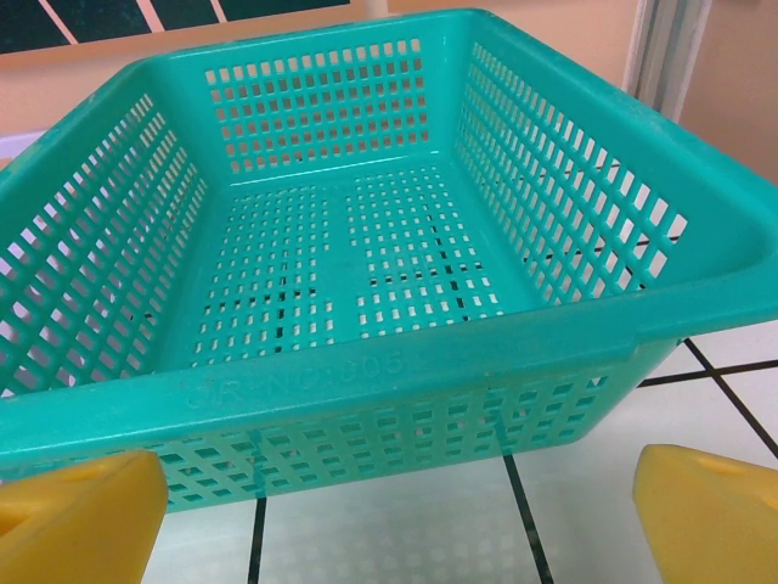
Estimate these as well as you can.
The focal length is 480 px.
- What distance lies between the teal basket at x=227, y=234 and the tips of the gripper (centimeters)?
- About 29.2 cm.
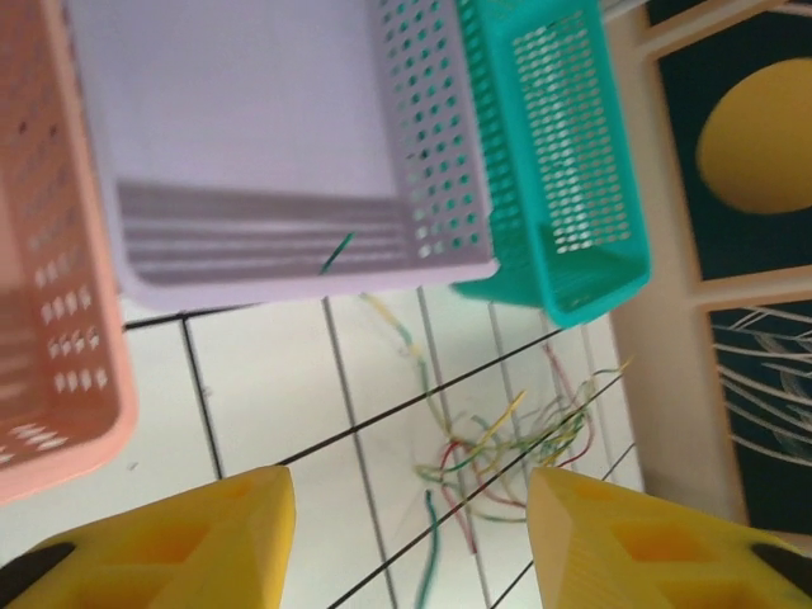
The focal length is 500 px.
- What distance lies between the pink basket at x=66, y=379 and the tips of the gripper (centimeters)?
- About 17.7 cm.
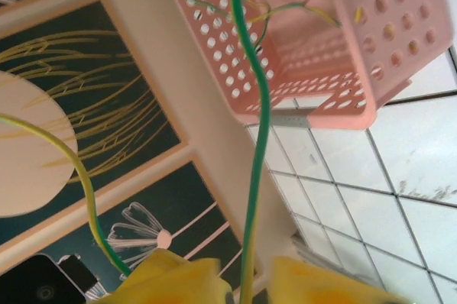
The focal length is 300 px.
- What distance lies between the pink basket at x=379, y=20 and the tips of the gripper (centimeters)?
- About 13.9 cm.
